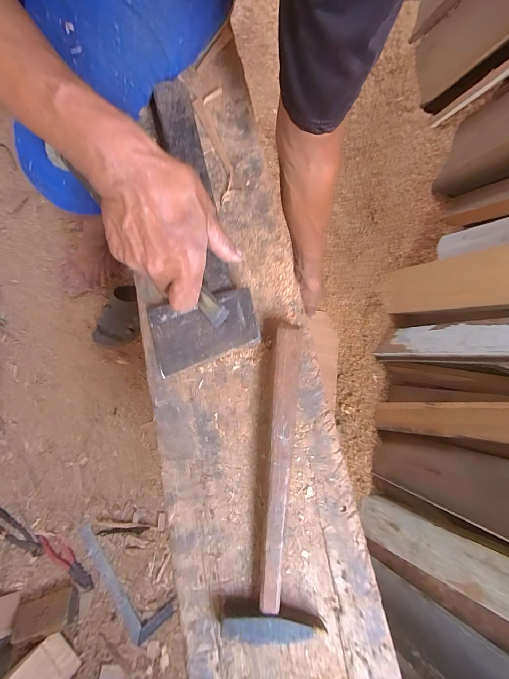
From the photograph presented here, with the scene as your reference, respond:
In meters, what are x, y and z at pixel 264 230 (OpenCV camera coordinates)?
(0.013, -0.131, 0.371)

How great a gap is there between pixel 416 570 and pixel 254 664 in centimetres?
49.3

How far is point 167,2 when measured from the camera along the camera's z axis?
1.042 ft

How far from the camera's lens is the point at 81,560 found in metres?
0.776

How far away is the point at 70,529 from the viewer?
2.607 ft

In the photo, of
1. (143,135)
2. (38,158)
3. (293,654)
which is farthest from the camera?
(38,158)

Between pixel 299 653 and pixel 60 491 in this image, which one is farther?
pixel 60 491

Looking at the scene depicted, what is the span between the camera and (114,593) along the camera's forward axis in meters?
0.752

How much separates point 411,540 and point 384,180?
804 mm

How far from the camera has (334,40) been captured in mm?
237

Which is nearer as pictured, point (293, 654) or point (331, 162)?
point (293, 654)

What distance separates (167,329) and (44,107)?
19.9cm

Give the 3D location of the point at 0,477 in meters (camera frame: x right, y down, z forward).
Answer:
(-0.674, 0.365, 0.817)

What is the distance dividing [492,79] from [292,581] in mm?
885

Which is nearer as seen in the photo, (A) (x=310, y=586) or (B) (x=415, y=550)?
(A) (x=310, y=586)

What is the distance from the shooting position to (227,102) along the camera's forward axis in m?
0.405

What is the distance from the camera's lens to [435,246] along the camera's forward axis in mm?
724

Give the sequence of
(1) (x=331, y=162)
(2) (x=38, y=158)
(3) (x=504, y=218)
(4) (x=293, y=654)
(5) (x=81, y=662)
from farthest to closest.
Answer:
(5) (x=81, y=662), (3) (x=504, y=218), (1) (x=331, y=162), (2) (x=38, y=158), (4) (x=293, y=654)

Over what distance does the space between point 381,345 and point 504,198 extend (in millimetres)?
380

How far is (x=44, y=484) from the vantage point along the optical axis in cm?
82.5

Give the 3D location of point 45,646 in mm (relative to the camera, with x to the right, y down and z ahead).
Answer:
(-463, 680, 684)

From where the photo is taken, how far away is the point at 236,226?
37.0 cm

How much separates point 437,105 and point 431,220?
0.244 metres
